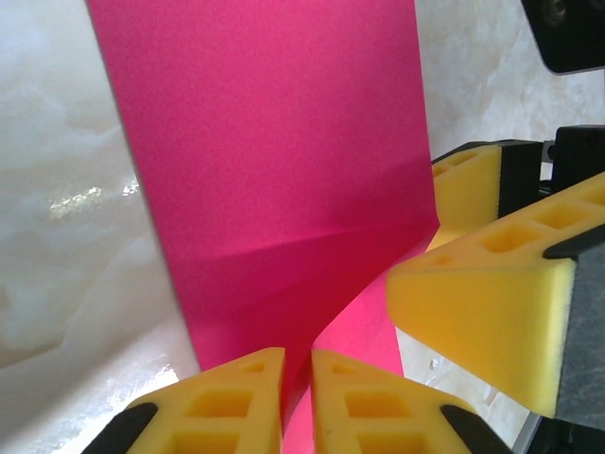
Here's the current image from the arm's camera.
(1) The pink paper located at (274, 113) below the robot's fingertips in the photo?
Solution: no
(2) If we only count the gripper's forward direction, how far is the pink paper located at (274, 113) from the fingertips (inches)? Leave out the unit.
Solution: 2.4
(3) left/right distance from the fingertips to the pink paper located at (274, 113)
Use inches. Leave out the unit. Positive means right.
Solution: -0.3
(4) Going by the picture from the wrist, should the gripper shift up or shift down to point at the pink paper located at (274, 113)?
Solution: up
